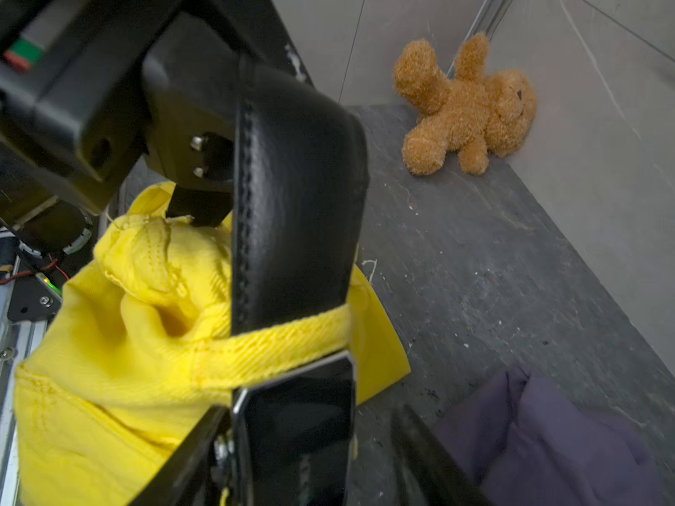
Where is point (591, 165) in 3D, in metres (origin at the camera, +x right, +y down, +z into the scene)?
(0.419, -0.136, 0.507)

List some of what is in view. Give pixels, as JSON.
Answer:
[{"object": "waistband", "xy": [276, 349]}, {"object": "buckle", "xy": [298, 447]}]

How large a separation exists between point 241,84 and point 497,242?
0.512m

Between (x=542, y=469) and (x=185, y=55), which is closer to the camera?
(x=185, y=55)

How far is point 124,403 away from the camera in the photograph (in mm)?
96

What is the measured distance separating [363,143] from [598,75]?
2.050ft

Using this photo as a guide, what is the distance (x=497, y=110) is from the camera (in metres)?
0.537

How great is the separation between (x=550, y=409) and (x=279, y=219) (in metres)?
0.349

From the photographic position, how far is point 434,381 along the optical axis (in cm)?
34.8

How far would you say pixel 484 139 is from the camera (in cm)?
57.0

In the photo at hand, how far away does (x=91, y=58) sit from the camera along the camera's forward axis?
0.063m

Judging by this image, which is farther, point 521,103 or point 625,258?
point 521,103

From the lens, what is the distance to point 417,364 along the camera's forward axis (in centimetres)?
35.4

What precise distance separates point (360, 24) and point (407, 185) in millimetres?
316

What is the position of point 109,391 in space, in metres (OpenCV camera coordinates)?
(-0.085, 0.048, 0.099)

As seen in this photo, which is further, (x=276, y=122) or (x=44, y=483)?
(x=44, y=483)

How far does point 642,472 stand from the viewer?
0.323 m

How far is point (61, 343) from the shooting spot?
0.116 m
